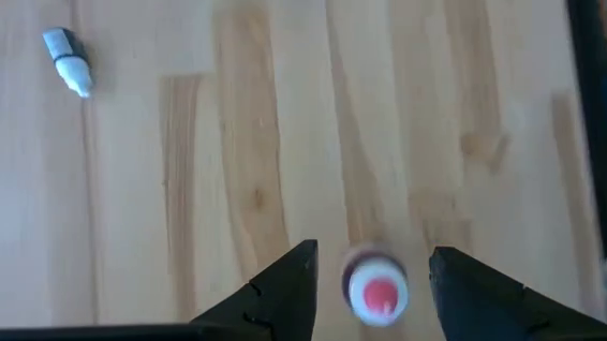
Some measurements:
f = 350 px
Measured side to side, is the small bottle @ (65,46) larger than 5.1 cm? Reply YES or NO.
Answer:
NO.
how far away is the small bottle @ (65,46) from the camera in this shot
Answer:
About 23.9 cm.
